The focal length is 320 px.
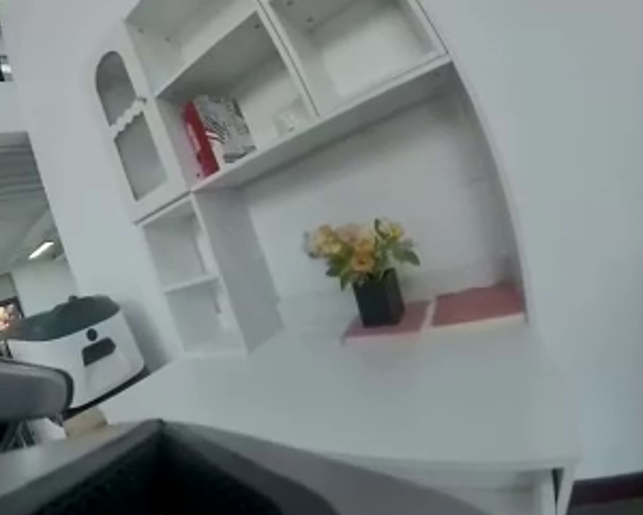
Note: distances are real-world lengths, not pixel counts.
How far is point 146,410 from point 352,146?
35.09 inches

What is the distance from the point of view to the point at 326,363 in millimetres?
753

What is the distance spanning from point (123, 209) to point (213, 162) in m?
0.698

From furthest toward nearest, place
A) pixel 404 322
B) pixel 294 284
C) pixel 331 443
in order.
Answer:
1. pixel 294 284
2. pixel 404 322
3. pixel 331 443

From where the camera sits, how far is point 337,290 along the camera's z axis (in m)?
1.046

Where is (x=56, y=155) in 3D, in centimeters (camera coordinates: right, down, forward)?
(-146.5, -64.0, 140.4)

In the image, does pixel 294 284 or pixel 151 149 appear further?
pixel 294 284

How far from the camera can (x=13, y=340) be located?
85.8 centimetres

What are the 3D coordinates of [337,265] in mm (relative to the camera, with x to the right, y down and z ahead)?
(37, 17, 788)

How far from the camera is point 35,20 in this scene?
120.0 cm

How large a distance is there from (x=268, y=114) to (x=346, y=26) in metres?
0.339

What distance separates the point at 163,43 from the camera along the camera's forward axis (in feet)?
3.037

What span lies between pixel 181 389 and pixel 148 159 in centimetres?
71.3

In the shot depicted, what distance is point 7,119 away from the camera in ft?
4.492

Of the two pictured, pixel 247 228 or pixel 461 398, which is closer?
pixel 461 398

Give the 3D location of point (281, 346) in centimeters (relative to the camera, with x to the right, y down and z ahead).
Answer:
(-10.3, 25.4, 92.4)

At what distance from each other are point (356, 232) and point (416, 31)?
0.503 m

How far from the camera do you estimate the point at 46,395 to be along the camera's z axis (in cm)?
10.8

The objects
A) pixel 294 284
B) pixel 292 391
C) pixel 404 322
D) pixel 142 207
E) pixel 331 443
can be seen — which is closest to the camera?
pixel 331 443

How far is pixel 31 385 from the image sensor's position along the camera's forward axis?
102mm

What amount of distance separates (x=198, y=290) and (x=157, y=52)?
0.865 meters

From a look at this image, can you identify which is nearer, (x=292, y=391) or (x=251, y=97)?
(x=292, y=391)

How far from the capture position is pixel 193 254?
1.169 metres
